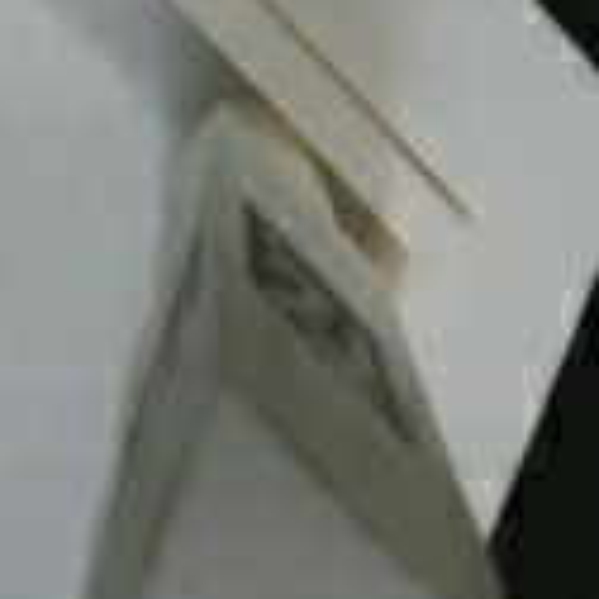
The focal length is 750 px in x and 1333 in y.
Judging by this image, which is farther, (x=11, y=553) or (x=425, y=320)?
(x=11, y=553)

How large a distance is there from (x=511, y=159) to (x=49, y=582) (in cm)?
10.2

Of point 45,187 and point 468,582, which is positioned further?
point 45,187

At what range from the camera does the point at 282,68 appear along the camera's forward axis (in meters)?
0.115

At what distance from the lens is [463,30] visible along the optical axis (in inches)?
4.57

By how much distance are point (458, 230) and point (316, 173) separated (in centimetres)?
2.3

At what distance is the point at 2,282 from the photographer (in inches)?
5.62

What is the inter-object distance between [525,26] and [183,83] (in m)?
0.060

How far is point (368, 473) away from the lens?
6.6 centimetres

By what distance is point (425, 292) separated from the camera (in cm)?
12.3

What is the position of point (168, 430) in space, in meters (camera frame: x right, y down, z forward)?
(-0.011, 0.006, 0.066)

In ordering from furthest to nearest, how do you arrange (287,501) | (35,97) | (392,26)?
(35,97) → (392,26) → (287,501)

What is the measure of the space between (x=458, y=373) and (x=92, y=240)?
6.9 cm

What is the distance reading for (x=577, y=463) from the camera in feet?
0.532

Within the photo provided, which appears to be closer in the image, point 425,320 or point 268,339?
point 268,339

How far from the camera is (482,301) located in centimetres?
12.4

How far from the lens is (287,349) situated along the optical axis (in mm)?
71

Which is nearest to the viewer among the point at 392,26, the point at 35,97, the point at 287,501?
the point at 287,501

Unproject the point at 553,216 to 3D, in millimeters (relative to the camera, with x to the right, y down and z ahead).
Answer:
(40, -8, 123)

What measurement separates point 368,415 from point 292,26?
0.049 m

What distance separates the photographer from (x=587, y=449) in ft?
0.531

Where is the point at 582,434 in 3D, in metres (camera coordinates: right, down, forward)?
(0.057, 0.015, 0.161)
